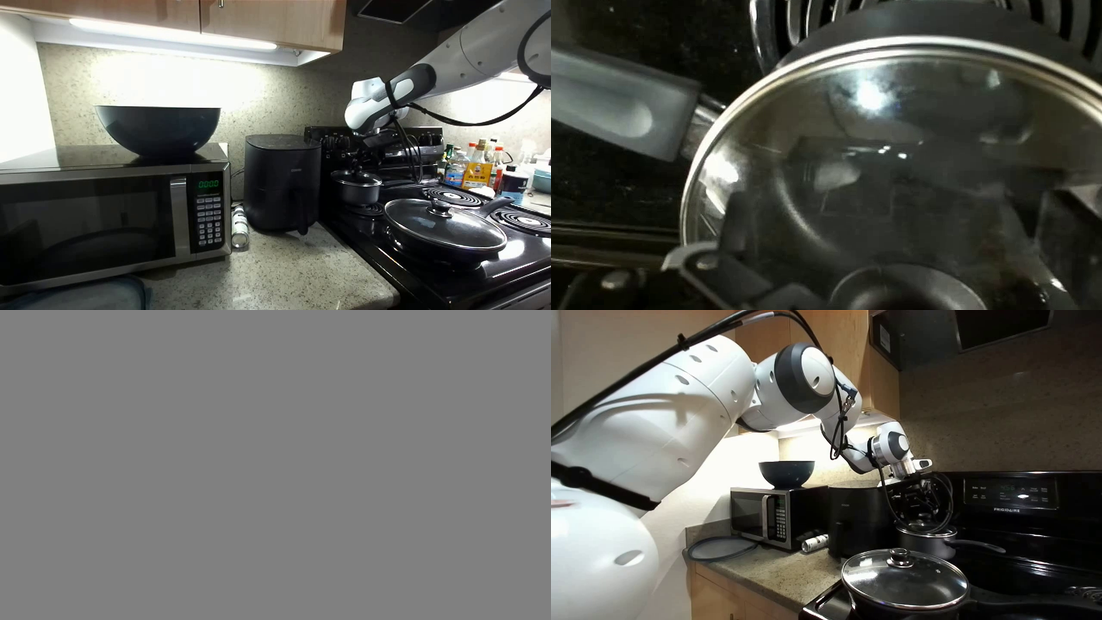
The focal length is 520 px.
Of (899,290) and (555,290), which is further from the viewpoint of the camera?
(555,290)

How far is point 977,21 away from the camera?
185 millimetres

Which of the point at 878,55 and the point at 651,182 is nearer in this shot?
the point at 878,55

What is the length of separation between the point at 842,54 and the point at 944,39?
1.22 inches

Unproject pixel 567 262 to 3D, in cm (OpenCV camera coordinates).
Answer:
(-18.9, 7.8, 37.3)

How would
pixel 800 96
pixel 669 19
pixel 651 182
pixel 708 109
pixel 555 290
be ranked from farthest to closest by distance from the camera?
pixel 555 290, pixel 651 182, pixel 669 19, pixel 708 109, pixel 800 96

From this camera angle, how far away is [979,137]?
18.2 cm

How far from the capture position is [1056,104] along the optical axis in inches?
6.47

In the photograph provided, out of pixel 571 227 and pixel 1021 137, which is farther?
pixel 571 227

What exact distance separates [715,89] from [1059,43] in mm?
177

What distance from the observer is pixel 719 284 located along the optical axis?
0.354 ft

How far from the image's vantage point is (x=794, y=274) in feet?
0.72

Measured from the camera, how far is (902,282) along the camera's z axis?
17.1cm

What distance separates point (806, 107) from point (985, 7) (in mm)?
90

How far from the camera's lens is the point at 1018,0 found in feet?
0.77

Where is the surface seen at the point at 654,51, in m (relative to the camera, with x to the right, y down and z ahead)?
(-0.097, -0.058, 0.292)

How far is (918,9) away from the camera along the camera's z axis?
7.82 inches

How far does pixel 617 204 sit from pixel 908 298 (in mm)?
252

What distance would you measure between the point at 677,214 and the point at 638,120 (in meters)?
0.16

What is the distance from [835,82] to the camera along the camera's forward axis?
0.564 feet

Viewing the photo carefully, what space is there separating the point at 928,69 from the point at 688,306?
100mm

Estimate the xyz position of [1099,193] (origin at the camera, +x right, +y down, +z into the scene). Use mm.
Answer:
(95, 14, 188)

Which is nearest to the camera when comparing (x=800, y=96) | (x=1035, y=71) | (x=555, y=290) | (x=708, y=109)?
(x=1035, y=71)
